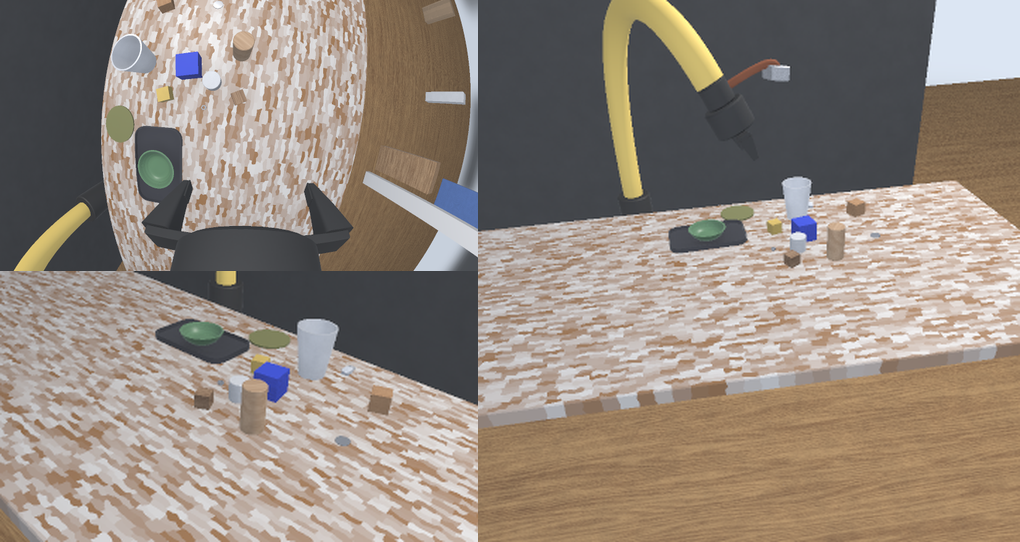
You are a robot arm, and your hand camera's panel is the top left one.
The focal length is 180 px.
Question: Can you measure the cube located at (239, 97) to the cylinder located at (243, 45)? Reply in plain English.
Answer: ~3.9 inches

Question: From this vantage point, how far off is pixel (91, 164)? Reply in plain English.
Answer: The camera is 23.9 inches from pixel (91, 164).

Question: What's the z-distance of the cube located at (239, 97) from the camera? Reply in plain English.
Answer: Roughly 13.3 inches from the viewpoint.

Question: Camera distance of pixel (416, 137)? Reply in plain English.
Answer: It's 47.7 inches away.

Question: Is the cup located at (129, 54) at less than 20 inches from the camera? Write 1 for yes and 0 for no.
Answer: 1

